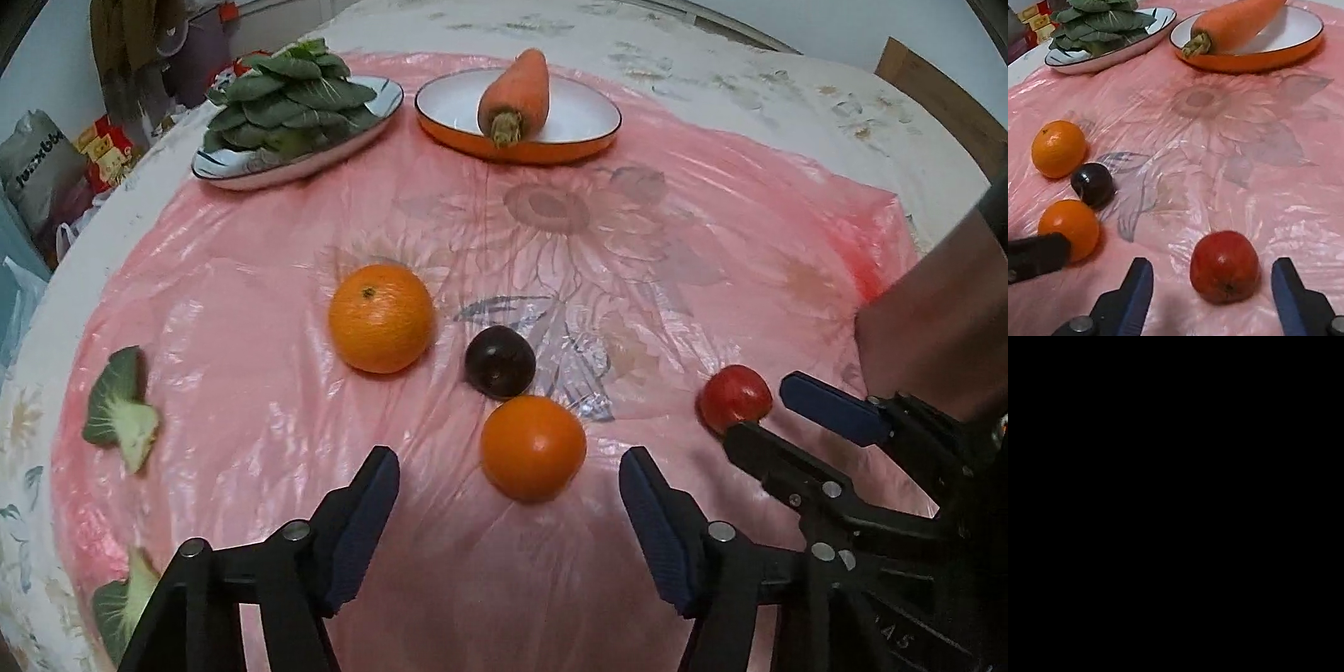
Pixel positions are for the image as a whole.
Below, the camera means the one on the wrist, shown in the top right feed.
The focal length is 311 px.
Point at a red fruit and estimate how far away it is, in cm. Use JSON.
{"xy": [1224, 266], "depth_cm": 12.8}
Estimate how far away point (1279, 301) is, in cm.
10.6
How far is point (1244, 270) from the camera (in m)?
0.128
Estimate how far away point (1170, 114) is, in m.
0.238
